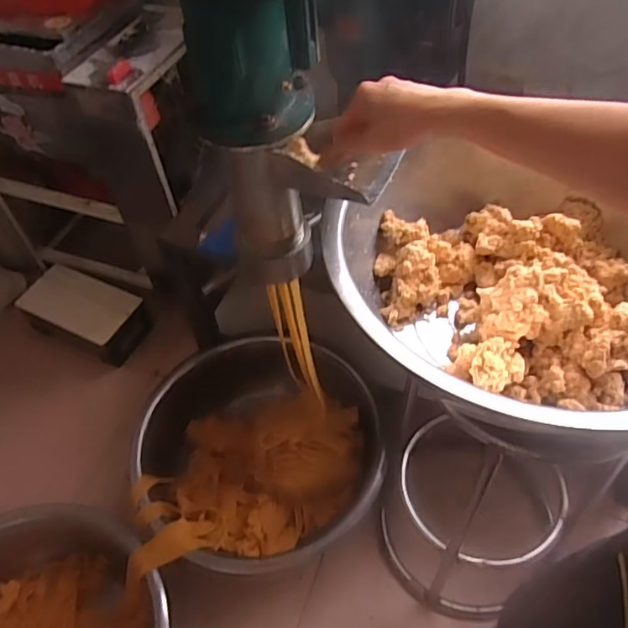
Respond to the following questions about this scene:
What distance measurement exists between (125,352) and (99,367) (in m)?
0.10

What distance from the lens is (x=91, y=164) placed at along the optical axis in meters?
1.40

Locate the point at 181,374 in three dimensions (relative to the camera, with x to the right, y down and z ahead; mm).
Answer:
(-322, 146, 1380)

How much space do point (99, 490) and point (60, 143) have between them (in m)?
0.90

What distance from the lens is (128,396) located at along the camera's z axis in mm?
1598

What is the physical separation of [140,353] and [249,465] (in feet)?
1.87

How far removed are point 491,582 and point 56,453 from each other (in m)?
1.18

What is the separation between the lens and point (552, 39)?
105.9cm

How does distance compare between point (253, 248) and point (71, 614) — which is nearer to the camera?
point (253, 248)

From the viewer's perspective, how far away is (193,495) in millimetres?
1270

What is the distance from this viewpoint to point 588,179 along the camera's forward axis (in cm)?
42.2

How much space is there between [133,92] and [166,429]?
2.443 feet

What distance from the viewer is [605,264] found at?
690mm

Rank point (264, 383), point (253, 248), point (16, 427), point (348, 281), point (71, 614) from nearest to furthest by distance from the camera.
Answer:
point (348, 281) < point (253, 248) < point (71, 614) < point (264, 383) < point (16, 427)

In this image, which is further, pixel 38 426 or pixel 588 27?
pixel 38 426

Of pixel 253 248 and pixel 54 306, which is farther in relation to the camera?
pixel 54 306

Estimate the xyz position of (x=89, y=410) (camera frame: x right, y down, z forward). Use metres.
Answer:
(-0.644, 0.275, 1.628)

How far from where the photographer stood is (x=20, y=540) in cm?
118.7

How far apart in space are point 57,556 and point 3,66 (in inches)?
41.31

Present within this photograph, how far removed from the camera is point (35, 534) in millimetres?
1194

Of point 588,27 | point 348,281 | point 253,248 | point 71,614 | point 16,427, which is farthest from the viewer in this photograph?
point 16,427

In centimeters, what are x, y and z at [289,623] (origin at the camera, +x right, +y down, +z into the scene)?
(-5.1, 64.0, 117.7)

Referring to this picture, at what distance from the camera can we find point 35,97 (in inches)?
49.27
